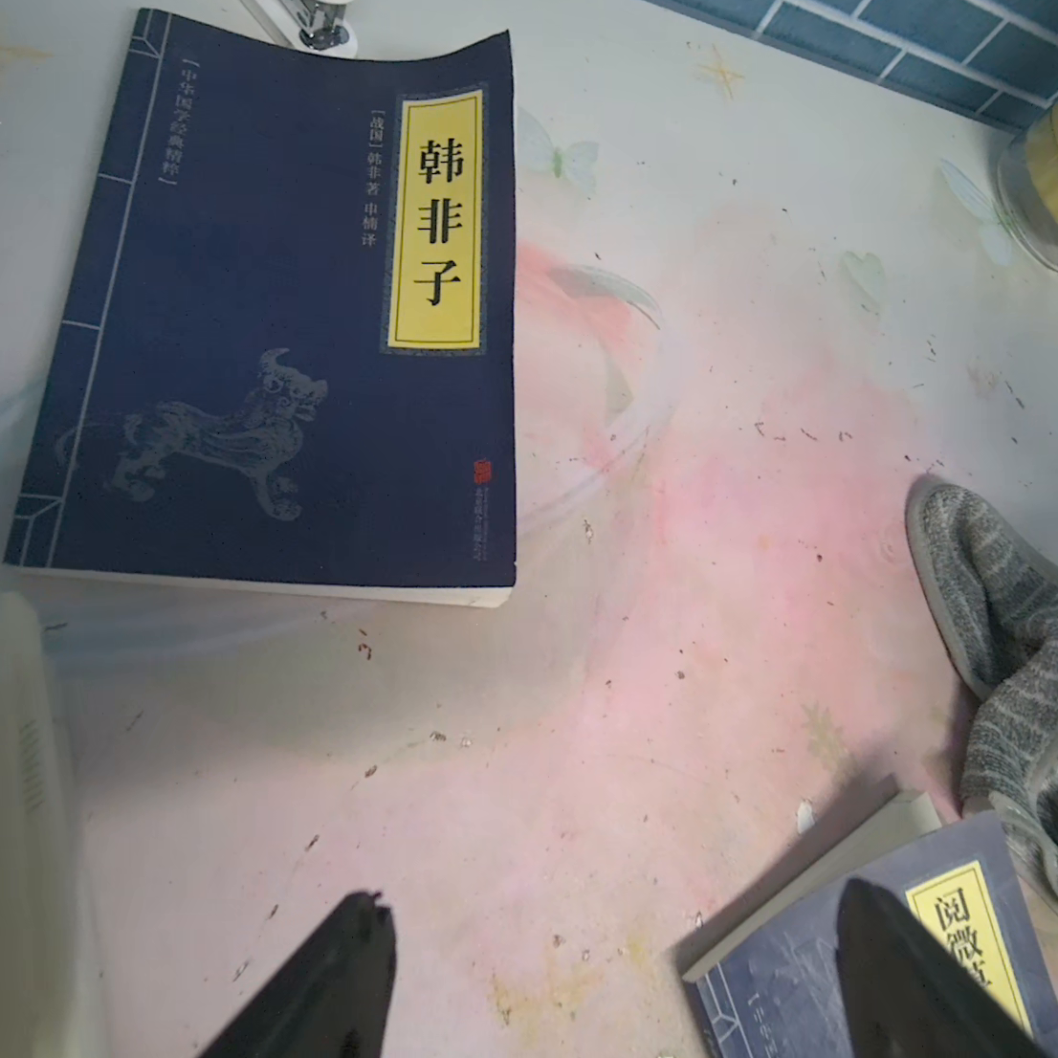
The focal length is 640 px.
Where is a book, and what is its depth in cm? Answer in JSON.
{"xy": [275, 423], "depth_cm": 19.3}
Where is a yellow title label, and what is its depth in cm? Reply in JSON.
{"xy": [440, 131], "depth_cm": 22.6}
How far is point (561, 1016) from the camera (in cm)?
19.3
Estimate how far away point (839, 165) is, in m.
0.391
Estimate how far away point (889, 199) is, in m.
0.406
